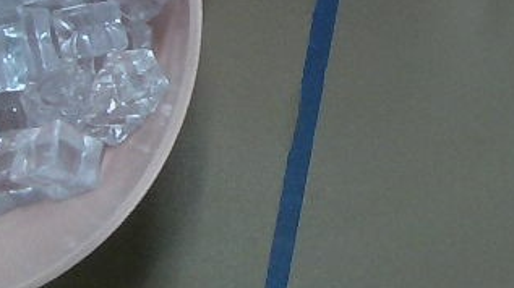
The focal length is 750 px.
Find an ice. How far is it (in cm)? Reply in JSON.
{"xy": [59, 159], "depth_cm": 27.8}
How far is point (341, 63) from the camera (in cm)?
32.8
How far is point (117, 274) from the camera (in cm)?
33.6
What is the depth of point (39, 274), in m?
0.237
